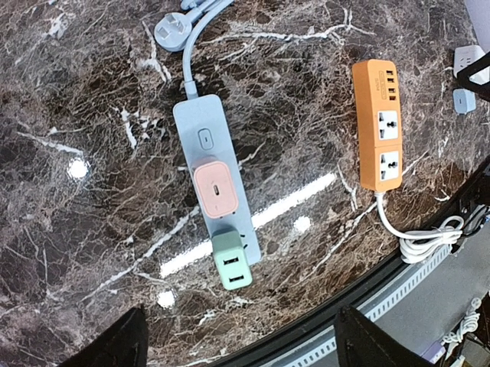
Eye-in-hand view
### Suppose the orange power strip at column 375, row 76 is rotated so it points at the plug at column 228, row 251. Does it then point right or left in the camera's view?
Left.

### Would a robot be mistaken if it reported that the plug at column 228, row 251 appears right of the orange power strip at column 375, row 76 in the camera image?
Yes.

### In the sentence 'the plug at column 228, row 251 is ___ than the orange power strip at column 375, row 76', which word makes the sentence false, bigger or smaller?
Bigger.

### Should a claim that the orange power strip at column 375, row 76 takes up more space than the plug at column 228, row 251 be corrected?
No.

